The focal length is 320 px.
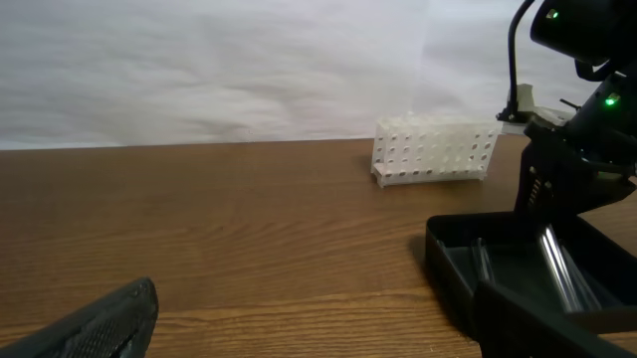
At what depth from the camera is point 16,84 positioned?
529mm

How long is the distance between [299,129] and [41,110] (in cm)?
45.2

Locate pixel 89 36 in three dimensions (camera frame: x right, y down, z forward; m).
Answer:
(-0.356, -0.228, 0.506)

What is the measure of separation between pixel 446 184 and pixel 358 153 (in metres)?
0.162

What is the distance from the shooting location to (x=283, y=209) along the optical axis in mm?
436

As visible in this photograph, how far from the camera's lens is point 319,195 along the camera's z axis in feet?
1.535

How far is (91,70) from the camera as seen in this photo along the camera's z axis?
531 mm

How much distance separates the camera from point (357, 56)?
1.884 ft

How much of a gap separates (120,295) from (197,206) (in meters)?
0.374

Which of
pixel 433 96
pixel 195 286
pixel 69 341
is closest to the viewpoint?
pixel 69 341

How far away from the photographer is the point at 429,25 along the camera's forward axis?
0.563 metres

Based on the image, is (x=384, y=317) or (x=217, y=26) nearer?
(x=384, y=317)

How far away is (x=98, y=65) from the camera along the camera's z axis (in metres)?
0.529

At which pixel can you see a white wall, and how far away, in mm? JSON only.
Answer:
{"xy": [199, 60], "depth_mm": 544}

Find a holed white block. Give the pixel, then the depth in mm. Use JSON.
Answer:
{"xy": [436, 150], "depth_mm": 477}

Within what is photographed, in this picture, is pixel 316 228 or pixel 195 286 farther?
pixel 316 228

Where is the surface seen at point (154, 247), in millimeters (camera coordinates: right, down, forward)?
(-181, 77, 367)

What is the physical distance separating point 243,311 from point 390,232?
0.656 ft

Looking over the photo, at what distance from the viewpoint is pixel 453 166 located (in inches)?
19.49
